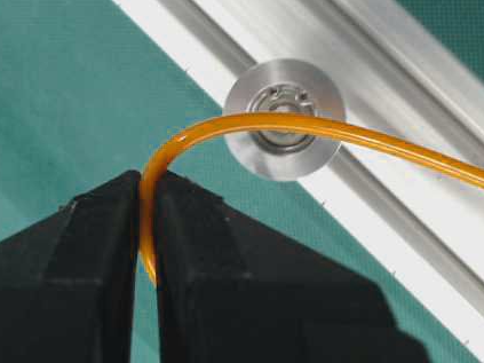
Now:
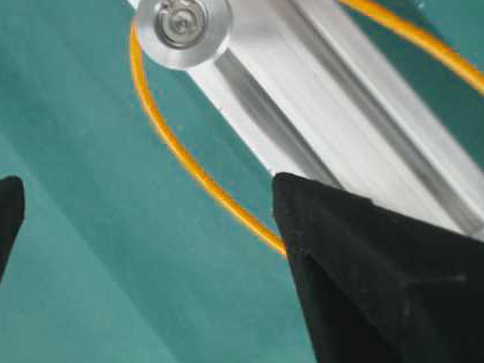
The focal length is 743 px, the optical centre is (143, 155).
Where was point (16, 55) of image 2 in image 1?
[51, 140]
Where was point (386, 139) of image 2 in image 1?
out of view
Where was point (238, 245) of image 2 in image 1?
hidden
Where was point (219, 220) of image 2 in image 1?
hidden
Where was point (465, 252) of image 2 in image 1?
on the gripper
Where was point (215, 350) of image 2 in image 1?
out of view
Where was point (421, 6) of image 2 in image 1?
out of view
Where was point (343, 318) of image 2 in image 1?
on the gripper
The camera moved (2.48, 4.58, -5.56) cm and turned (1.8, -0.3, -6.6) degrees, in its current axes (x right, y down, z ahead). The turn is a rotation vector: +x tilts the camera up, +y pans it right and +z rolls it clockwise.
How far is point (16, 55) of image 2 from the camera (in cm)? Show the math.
Same point in image 1: (51, 140)
Lens distortion: small
Without the rotation = (51, 140) rotated by (-1.8, 0.3, 6.6) degrees = (56, 153)
Parallax in y = 153 - 55 = 98 px
Pixels from centre = 153 - 155 = -2 px
Depth = (focal length * move down - pixels from centre * move ahead) / parallax = (743 * 4.58 - (-2) * (-5.56)) / 98 = (3402.94 - 11.12) / 98 = 3391.82 / 98 = 34.6 cm
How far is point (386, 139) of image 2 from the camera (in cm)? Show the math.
Same point in image 1: out of view, so can't triangulate
Depth by eye: about 27.9 cm
